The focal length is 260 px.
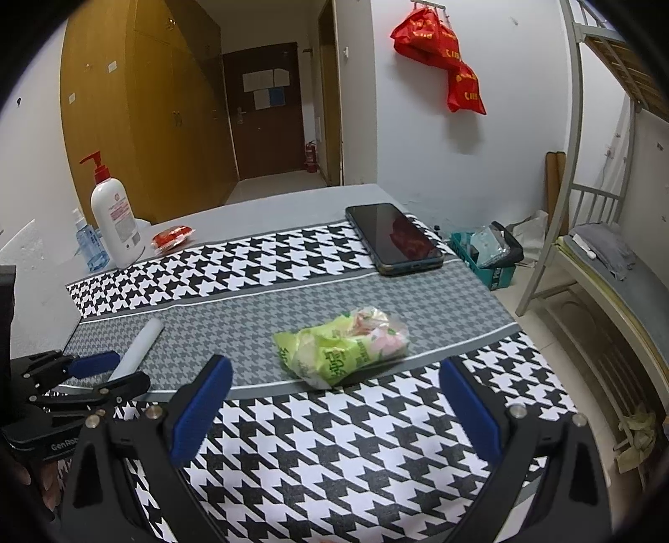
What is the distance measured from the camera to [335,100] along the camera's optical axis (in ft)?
6.882

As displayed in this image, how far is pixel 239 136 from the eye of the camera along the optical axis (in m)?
3.069

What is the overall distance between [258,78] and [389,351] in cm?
393.2

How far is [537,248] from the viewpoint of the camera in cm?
137.0

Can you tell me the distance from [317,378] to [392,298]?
0.112 metres

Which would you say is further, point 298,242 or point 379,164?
point 379,164

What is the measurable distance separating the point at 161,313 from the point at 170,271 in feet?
0.284

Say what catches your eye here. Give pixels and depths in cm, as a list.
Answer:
- dark phone (394,238): 29.3 cm
- box (487,255): 128.0 cm
- crumpled green snack packet (343,348): 15.1 cm

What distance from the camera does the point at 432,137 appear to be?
1.107 meters

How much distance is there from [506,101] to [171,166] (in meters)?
2.229

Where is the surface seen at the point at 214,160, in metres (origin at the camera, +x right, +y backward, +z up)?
(-1.321, -2.344, 1.360)

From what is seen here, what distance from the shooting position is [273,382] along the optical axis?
0.562ft

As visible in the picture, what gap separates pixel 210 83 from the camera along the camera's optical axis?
2.006m

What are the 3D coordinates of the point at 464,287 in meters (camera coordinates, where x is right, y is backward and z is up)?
(0.131, -0.238, -0.003)

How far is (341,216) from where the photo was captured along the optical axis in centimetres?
37.7

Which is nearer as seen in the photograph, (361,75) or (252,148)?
(361,75)

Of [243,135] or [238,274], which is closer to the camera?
[238,274]

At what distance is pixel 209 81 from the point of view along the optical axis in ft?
6.334
